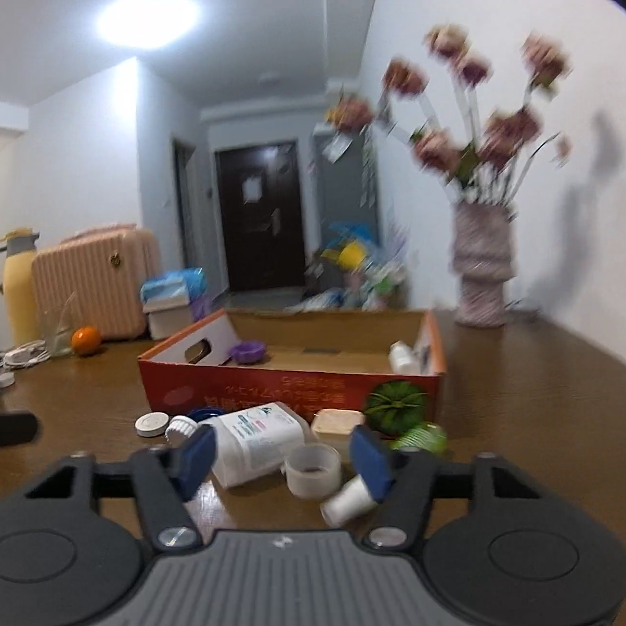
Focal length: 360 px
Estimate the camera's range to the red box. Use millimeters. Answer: 337 mm.
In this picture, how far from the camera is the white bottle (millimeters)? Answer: 276 mm.
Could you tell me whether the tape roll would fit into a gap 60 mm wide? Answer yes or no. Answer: Yes.
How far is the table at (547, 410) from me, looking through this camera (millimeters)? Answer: 323 mm.
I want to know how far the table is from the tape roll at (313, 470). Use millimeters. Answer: 283 mm.
